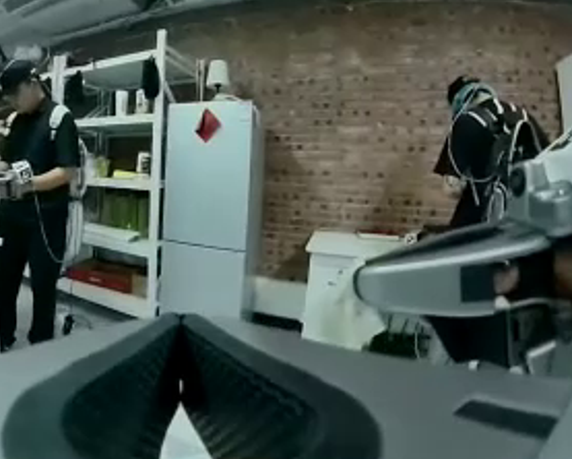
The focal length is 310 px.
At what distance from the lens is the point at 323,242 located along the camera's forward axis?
1.881m

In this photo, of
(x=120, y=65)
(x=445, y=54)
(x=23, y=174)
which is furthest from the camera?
(x=445, y=54)

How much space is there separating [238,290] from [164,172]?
0.810 m

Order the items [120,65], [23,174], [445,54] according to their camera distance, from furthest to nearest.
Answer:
[445,54] > [120,65] > [23,174]

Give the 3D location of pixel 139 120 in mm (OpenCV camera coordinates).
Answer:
(-850, -638, 1628)

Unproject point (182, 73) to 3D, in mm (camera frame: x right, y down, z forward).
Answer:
(-685, -1106, 1942)

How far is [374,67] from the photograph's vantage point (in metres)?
2.024

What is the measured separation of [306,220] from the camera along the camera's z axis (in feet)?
7.423

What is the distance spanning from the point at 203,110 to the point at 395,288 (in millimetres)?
1661

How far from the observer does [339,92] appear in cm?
208.3

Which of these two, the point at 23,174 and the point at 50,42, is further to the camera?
the point at 50,42

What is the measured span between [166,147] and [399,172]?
1.516 m

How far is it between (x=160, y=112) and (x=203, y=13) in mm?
1179

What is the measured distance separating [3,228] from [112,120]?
37.21 inches

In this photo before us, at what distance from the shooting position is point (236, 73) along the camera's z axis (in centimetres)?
214.1

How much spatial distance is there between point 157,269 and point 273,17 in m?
1.991

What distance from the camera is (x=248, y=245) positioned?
183.2cm

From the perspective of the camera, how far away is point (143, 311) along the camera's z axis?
1.890 m

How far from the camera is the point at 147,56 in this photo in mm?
1538

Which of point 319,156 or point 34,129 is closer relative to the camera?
point 34,129

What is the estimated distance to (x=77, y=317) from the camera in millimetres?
1859

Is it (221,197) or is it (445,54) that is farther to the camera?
(445,54)

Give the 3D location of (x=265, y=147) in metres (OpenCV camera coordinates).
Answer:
(-0.131, -0.578, 2.214)
